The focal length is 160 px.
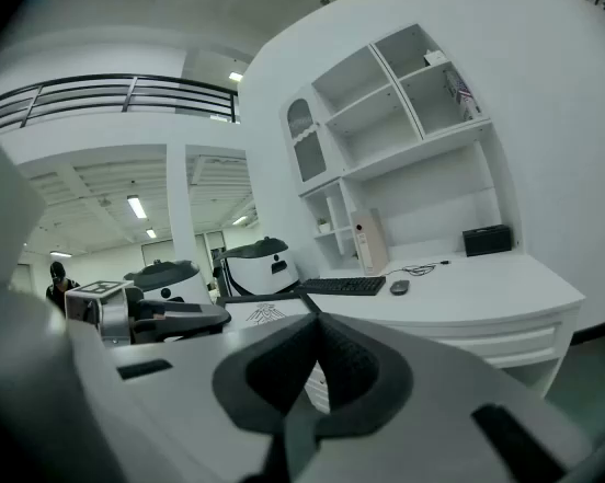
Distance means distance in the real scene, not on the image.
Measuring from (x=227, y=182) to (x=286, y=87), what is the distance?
8.367 feet

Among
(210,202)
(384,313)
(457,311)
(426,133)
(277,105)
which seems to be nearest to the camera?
(457,311)

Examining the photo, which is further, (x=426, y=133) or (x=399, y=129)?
(x=399, y=129)

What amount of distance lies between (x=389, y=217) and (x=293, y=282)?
3.007ft

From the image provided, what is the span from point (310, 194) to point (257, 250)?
24.07 inches

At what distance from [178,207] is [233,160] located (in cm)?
147.7

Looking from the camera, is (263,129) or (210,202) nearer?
(263,129)

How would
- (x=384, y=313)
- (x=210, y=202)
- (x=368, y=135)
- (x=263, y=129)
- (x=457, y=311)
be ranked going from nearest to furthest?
(x=457, y=311)
(x=384, y=313)
(x=368, y=135)
(x=263, y=129)
(x=210, y=202)

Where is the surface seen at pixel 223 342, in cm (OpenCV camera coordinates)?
(-3.8, 4.7, 6.8)

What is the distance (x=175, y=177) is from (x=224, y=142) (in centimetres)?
78.9

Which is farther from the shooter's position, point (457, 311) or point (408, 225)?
point (408, 225)

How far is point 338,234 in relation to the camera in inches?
44.64

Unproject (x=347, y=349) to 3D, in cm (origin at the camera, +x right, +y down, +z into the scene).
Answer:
(2.3, 5.7, 7.6)

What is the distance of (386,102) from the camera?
608mm

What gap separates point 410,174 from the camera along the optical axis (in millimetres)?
760

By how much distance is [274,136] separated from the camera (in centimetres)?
155.4

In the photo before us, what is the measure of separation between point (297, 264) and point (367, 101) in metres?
1.45

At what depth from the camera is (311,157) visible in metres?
0.85

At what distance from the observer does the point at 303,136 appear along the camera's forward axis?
2.825ft

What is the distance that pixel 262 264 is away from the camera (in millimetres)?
1240

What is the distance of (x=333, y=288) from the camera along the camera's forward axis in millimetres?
675

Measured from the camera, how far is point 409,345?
0.198 feet

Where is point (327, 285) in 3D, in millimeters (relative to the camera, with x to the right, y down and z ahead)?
(110, 200, 737)
